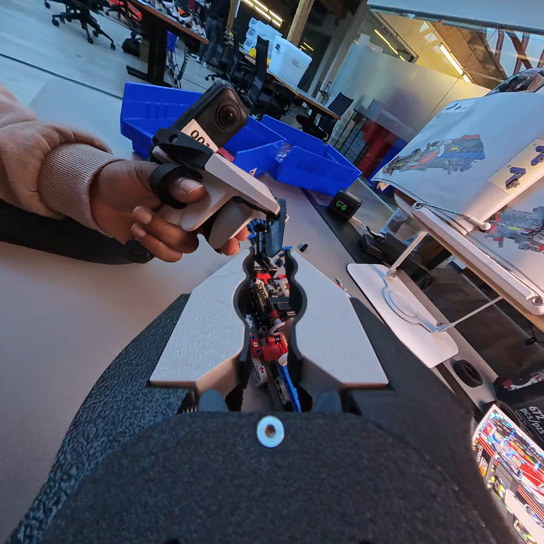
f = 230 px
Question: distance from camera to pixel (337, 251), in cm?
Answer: About 51.0 cm from the camera.

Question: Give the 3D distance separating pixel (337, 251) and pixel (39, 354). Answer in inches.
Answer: I'd say 18.9 in.

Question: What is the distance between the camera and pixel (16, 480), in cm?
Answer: Approximately 13.2 cm.

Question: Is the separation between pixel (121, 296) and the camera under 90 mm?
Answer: no

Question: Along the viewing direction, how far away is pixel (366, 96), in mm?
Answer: It's about 4660 mm away.

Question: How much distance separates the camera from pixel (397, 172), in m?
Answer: About 0.420 m.

